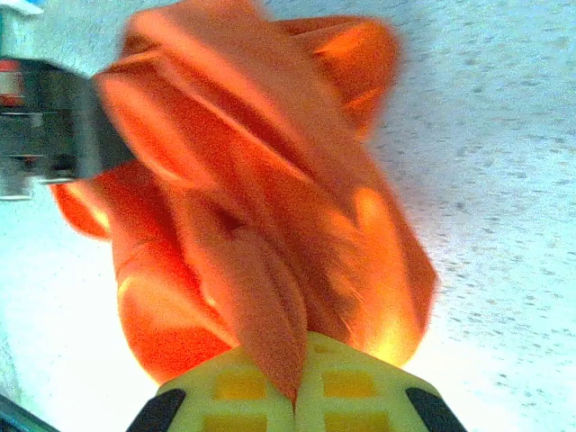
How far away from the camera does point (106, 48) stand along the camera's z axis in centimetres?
35.0

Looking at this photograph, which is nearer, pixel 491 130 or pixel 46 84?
pixel 46 84

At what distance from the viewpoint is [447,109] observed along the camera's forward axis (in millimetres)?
210

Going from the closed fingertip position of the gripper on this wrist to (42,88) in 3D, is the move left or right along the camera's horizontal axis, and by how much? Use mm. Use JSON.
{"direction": "left", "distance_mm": 125}

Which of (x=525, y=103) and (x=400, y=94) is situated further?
(x=400, y=94)

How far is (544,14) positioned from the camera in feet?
0.615

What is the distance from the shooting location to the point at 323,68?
0.683 ft

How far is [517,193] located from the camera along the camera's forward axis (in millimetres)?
194

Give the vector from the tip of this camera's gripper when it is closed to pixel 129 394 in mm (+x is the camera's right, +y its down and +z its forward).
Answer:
(-158, 137, 249)

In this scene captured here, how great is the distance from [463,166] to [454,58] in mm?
65

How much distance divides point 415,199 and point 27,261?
45.1cm

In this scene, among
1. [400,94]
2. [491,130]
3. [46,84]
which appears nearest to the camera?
[46,84]

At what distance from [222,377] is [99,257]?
34.4 cm

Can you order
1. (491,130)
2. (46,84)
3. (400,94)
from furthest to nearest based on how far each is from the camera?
1. (400,94)
2. (491,130)
3. (46,84)

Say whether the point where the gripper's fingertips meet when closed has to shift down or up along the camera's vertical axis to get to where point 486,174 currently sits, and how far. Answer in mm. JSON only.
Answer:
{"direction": "up", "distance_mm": 61}

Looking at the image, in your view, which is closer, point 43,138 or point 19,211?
point 43,138

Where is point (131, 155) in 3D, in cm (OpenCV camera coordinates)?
(-9.5, -3.9, 21.2)

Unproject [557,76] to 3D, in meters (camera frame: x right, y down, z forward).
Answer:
(0.143, -0.076, 0.185)

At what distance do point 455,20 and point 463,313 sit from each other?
174 mm

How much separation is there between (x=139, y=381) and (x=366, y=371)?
13.09 inches

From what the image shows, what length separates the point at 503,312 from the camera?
19.8 cm

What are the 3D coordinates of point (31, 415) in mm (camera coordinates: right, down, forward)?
(-317, 240, 428)

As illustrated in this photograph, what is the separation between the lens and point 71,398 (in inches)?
15.27

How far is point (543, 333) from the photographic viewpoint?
0.623 feet

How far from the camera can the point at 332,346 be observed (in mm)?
80

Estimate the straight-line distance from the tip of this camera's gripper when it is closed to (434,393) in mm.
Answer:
40

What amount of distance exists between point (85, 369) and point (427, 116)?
41.0 centimetres
